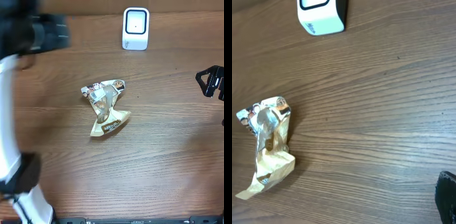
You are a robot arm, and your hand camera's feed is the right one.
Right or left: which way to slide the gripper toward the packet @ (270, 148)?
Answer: Pretty sure it's left.
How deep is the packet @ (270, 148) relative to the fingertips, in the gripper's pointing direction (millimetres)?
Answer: 260 millimetres more.
